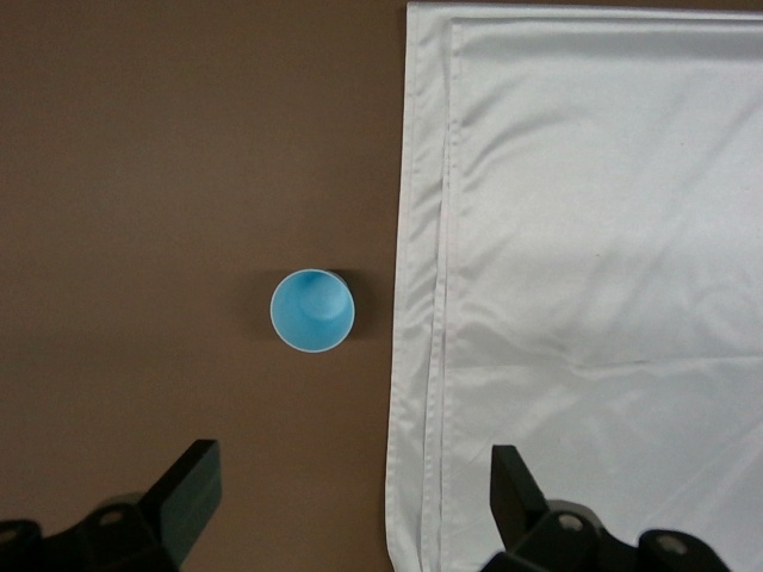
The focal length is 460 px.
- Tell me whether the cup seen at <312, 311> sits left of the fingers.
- yes
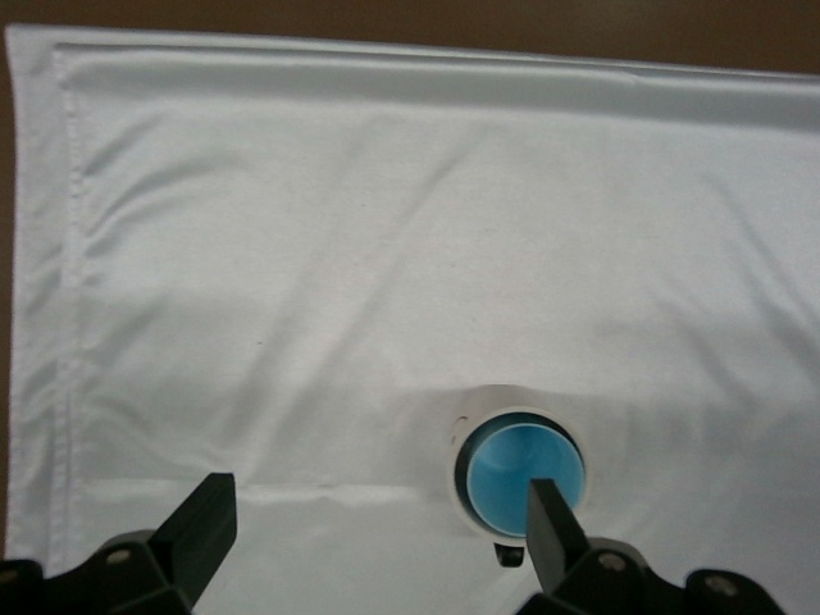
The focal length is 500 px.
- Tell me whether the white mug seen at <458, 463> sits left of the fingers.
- no
